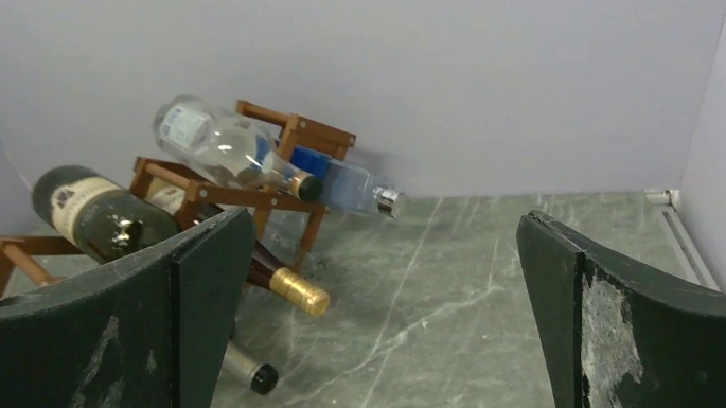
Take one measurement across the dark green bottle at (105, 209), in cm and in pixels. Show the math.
True span: about 6.9 cm
Opposite edges: (83, 251), (119, 186)
Span in pixels = sqrt((119 - 83)^2 + (251 - 186)^2) = 74 px
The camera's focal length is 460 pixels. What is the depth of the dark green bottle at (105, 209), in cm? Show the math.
Depth = focal length * true span / span in pixels = 460 * 6.9 / 74 = 42.9 cm
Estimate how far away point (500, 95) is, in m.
0.681
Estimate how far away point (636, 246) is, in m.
0.651
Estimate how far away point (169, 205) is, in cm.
55.0
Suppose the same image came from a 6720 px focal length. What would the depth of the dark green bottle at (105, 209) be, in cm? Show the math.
Depth = focal length * true span / span in pixels = 6720 * 6.9 / 74 = 626.6 cm
